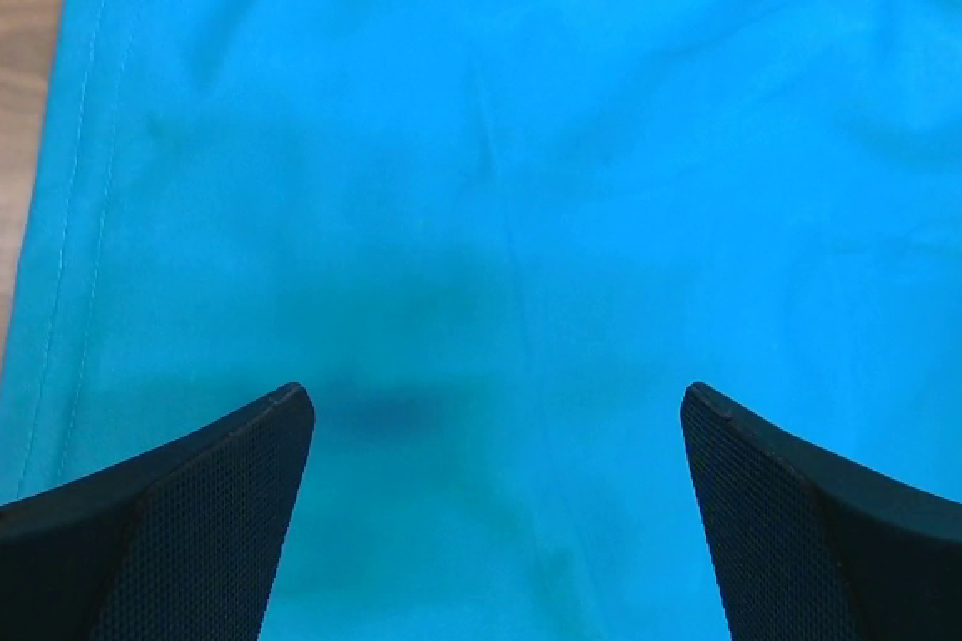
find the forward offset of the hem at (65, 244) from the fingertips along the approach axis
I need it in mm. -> 49 mm
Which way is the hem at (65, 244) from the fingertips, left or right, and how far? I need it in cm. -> Left by 11.9 cm
